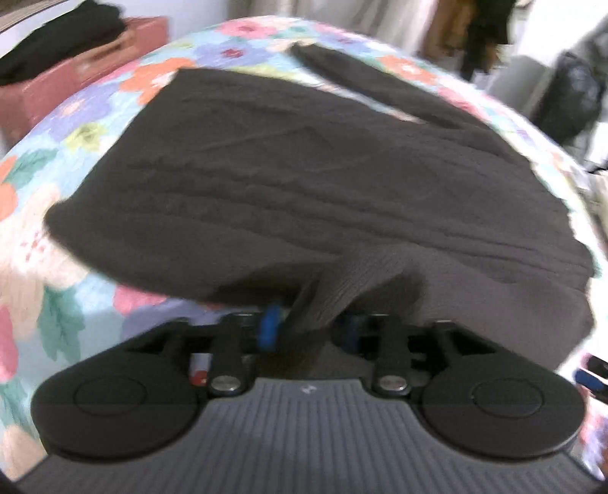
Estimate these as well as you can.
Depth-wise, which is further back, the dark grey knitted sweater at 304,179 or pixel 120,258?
the dark grey knitted sweater at 304,179
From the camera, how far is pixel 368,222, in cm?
about 25.9cm
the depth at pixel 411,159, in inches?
about 13.1in
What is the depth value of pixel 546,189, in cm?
about 41.1cm
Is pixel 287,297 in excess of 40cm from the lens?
nope
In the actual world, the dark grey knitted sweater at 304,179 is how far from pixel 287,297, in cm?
about 12.1cm
